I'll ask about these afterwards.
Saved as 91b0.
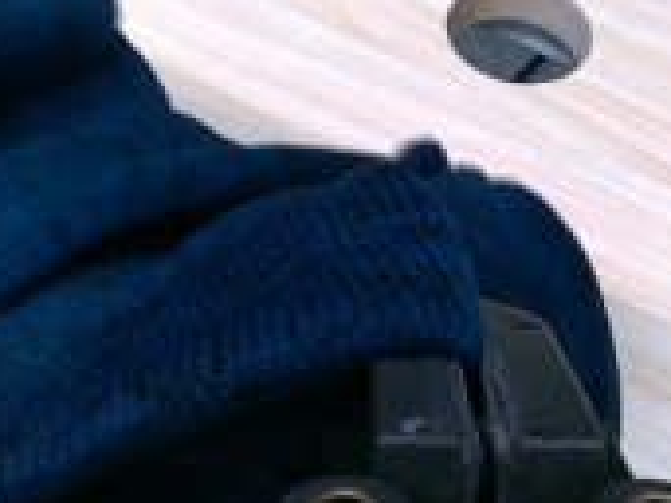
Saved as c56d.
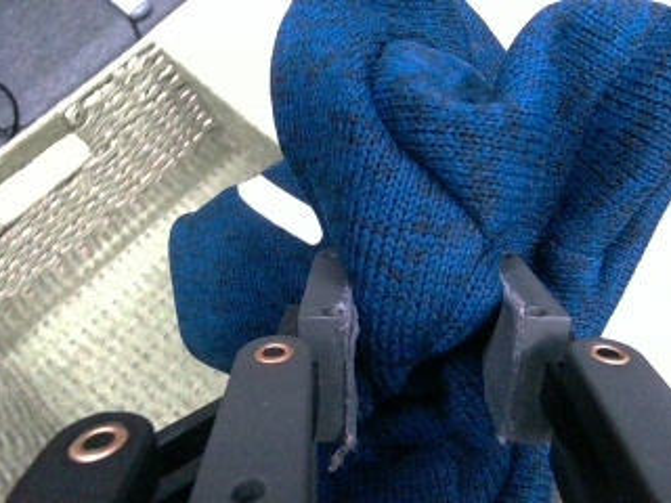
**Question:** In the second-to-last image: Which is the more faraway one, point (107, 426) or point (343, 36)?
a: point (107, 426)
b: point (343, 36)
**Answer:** b

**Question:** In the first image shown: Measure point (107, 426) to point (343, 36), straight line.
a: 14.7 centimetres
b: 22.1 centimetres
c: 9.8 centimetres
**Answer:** b

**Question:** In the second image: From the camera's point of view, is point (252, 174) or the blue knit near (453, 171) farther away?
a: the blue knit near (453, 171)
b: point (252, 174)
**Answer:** b

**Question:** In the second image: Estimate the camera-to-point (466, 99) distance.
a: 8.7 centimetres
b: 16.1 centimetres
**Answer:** a

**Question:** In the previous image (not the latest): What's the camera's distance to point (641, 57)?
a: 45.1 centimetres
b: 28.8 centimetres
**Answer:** b

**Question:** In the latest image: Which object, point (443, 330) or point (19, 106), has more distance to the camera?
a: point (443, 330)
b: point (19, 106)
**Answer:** b

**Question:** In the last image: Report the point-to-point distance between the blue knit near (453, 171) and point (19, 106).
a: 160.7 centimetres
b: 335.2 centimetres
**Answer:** a

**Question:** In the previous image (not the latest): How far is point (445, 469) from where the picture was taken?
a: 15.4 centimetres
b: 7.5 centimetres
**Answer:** b

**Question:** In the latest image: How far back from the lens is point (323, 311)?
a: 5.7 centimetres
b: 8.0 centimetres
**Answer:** b

